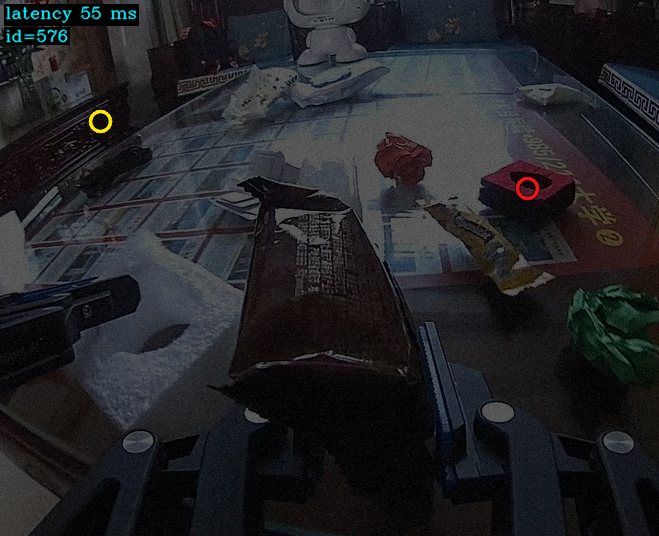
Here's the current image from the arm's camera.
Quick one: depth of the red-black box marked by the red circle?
Somewhere near 30.1 cm.
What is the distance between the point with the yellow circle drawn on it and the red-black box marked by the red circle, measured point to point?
It comes to 205.2 cm.
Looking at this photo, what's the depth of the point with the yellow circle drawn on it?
171.5 cm or so.
